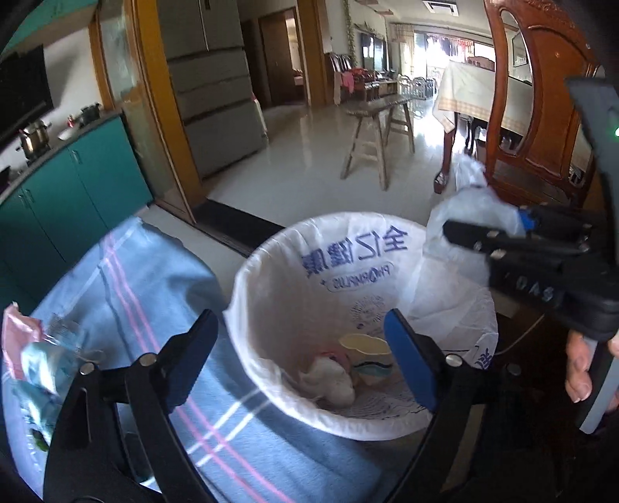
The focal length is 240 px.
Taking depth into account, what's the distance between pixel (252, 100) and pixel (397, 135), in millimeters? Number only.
1410

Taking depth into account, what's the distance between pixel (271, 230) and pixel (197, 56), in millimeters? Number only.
1384

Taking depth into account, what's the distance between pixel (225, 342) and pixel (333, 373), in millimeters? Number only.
185

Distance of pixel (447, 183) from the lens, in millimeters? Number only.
1252

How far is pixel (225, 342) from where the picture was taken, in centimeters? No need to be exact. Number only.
19

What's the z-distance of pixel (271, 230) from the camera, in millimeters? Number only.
1111

